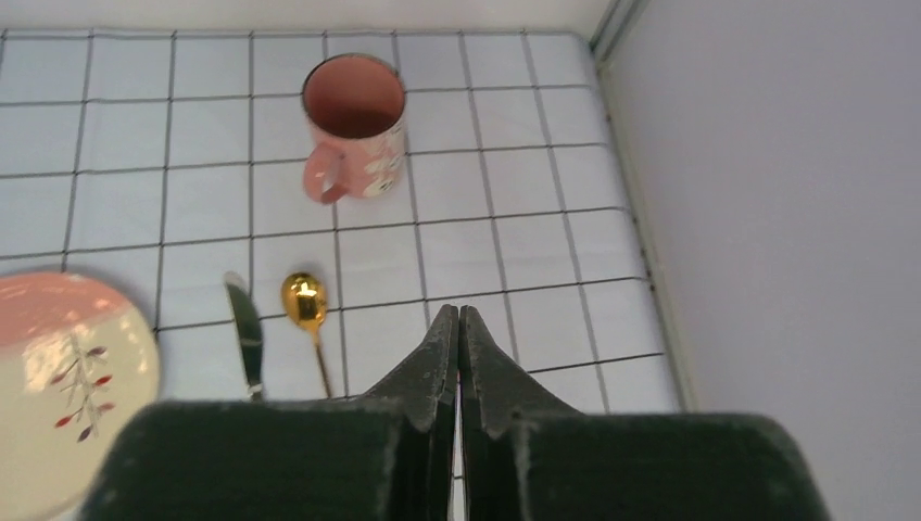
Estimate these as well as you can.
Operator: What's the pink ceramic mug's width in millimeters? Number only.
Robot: 75
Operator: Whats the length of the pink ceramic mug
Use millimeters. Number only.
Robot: 129
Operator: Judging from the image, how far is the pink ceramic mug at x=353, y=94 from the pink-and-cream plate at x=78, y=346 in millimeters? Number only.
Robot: 325
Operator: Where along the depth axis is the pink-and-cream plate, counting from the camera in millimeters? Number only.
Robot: 400
